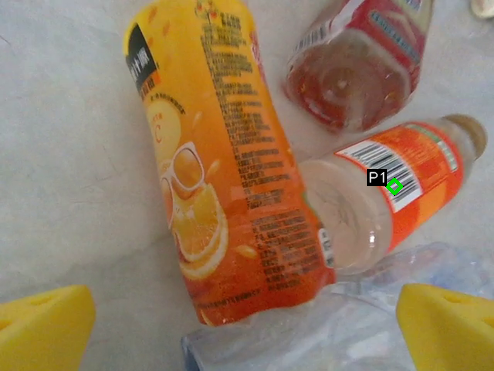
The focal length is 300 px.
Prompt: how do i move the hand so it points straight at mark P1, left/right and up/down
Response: right: 6.4cm and up: 1.5cm

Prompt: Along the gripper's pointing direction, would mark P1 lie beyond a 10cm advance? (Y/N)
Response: N

